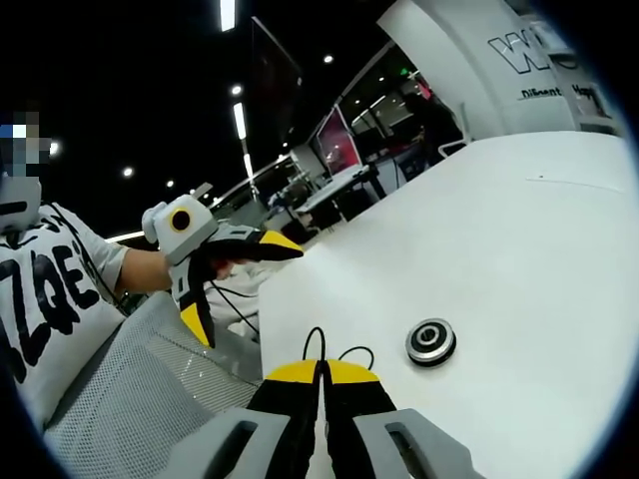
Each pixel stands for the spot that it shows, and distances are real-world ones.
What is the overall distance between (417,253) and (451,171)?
1.434 feet

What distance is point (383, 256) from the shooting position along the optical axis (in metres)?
0.337

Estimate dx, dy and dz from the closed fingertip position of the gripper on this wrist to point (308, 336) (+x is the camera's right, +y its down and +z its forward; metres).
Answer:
(-0.022, 0.045, 0.134)

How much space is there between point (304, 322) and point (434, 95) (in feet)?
7.530

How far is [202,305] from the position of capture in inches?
7.01

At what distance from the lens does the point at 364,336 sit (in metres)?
0.212

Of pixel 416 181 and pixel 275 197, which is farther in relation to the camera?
pixel 275 197

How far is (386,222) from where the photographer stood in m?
0.465

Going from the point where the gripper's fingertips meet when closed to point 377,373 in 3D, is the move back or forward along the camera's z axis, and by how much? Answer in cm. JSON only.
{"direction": "forward", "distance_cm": 3.7}

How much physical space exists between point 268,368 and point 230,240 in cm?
17.1

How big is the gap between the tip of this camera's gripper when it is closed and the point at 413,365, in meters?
0.084

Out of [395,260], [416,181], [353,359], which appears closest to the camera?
[353,359]

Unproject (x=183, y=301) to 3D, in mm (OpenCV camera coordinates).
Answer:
(-135, 46, 171)

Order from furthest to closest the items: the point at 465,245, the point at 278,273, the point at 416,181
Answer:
1. the point at 416,181
2. the point at 278,273
3. the point at 465,245

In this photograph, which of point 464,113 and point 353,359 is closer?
point 353,359

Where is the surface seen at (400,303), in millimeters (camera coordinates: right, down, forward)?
(91, 56, 225)

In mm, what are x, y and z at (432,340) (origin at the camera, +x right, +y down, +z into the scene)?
(87, 67, 138)

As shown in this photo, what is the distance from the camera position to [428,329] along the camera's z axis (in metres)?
0.151

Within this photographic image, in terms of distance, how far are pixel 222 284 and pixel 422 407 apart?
933 millimetres

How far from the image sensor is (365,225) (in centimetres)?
52.1

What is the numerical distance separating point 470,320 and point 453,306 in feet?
0.090

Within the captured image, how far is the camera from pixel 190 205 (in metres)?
0.208

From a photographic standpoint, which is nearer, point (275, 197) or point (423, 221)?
point (423, 221)

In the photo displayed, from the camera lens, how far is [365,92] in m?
2.840

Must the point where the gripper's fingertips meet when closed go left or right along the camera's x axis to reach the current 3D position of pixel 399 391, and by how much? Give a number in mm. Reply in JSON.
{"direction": "right", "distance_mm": 58}

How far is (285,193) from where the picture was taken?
11.238ft

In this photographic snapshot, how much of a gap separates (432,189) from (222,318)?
2.837 ft
